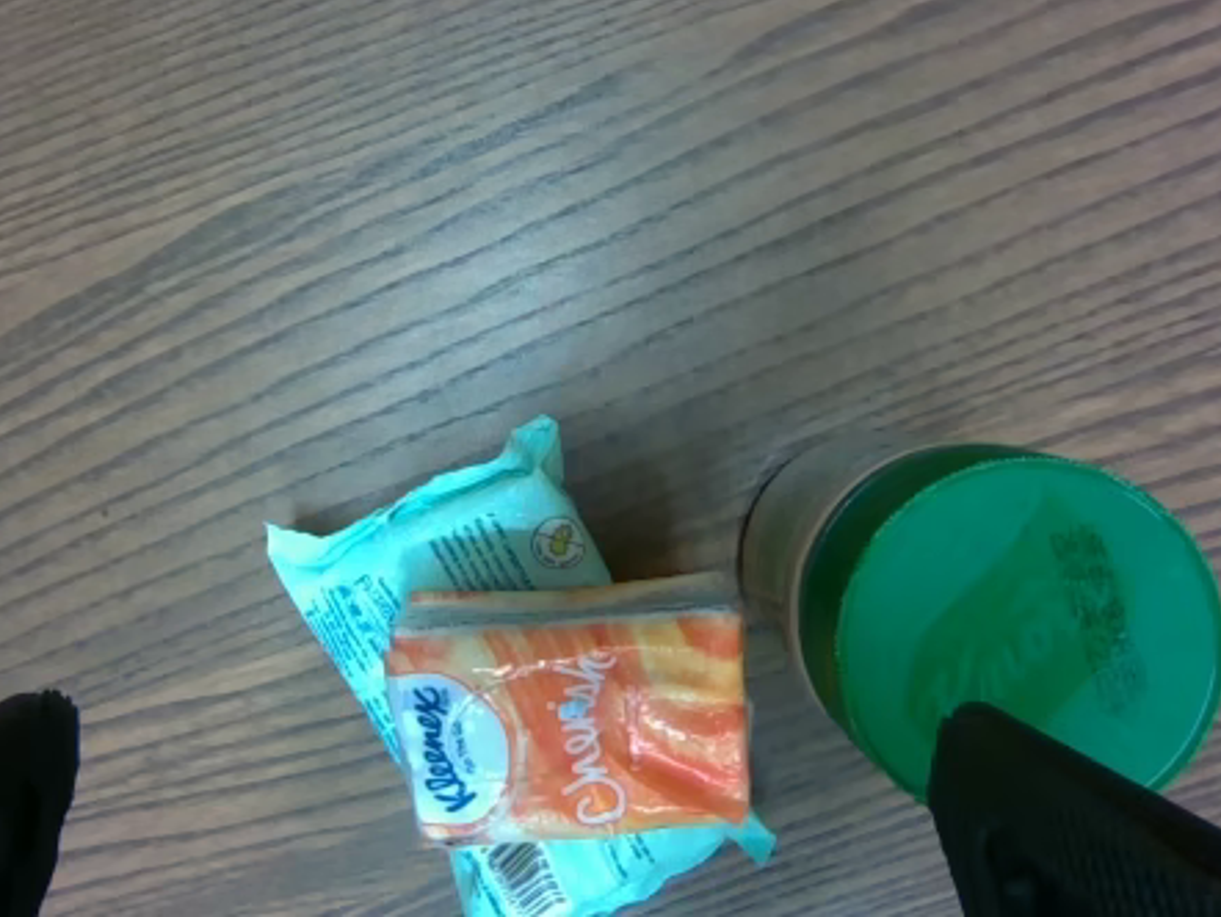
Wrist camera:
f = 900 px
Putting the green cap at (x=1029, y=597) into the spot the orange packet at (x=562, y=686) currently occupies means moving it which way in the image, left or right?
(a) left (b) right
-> a
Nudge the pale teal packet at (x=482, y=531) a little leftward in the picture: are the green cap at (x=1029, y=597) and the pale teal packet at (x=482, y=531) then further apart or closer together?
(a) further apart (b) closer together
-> a
